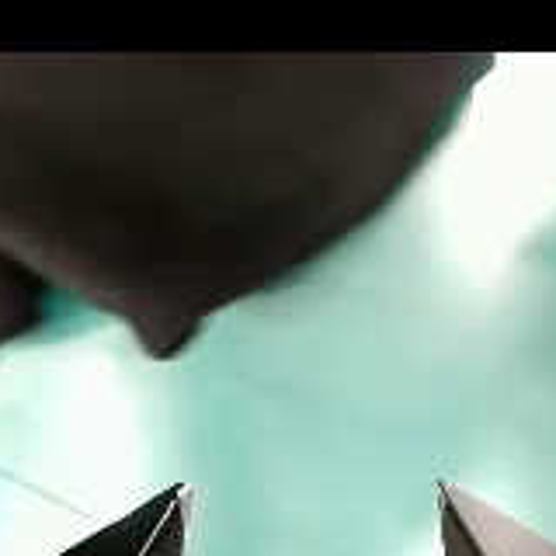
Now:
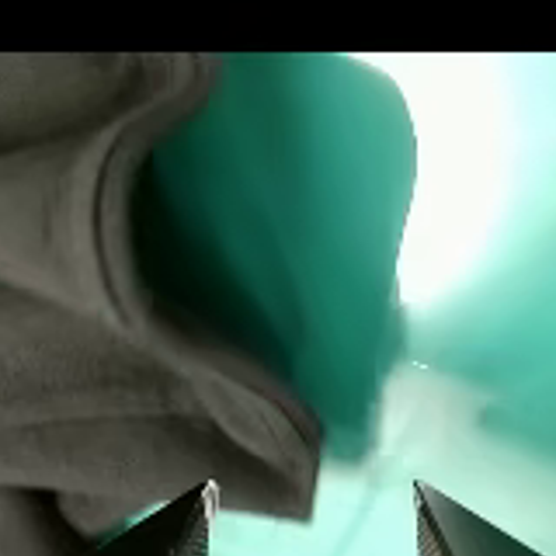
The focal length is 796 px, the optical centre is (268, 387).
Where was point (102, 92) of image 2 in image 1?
out of view
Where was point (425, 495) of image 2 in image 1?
on the gripper
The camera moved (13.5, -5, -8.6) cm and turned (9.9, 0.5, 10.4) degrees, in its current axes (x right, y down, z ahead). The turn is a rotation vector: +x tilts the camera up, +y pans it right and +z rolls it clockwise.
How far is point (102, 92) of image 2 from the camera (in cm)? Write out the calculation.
In image 1: out of view, so can't triangulate
Depth ~ 19.4 cm
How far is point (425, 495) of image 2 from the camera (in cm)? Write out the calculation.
In image 1: it moves with the camera, so can't triangulate
Depth ~ 15.6 cm
